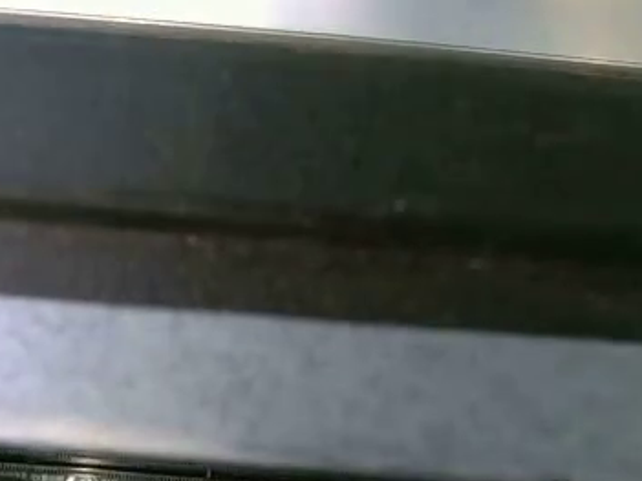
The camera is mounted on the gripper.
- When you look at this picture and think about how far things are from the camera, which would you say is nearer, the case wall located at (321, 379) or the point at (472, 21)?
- the case wall located at (321, 379)
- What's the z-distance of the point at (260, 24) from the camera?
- about 219 millimetres
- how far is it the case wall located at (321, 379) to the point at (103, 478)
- about 158 millimetres
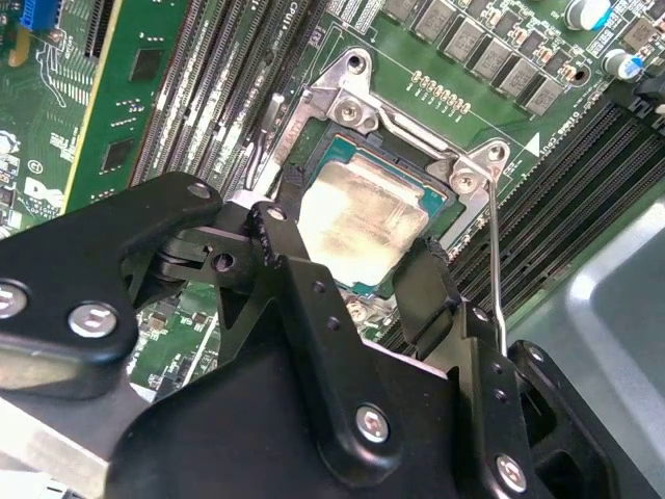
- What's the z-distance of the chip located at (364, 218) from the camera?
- about 146 millimetres
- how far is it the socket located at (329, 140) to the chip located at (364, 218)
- about 30 millimetres
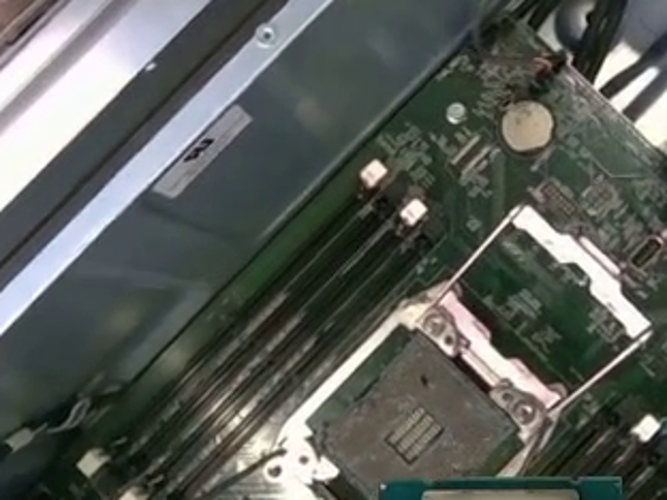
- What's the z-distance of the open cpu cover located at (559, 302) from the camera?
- about 314 millimetres
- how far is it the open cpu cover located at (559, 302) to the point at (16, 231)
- about 198 millimetres
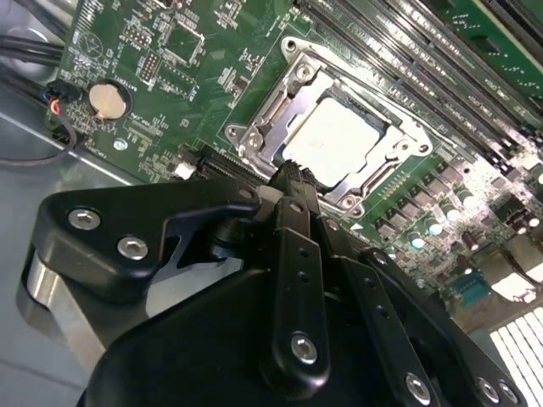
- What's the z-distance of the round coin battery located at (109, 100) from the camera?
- about 181 millimetres
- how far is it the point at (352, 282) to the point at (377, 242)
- about 151 millimetres
